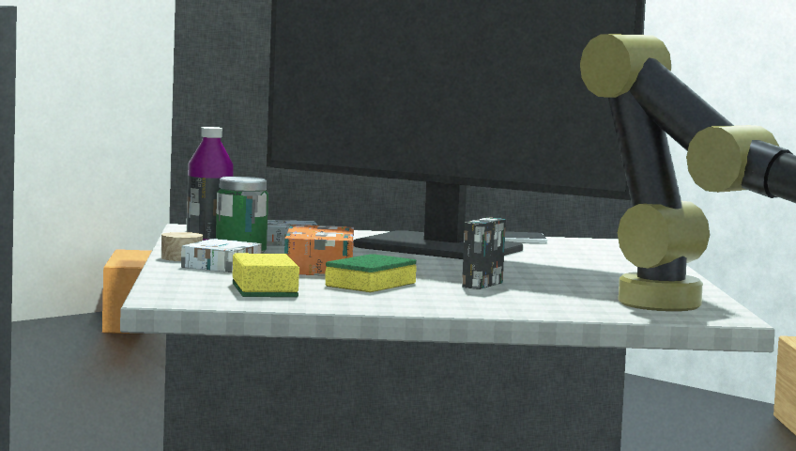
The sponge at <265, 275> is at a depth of 2.4 meters.
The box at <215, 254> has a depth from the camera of 2.6 meters.
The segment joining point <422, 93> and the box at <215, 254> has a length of 0.5 meters.
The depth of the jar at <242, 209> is 2.7 meters.
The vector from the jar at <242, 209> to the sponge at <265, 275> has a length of 0.4 meters.
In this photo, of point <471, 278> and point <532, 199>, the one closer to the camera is point <471, 278>.
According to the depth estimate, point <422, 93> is 2.9 meters from the camera.
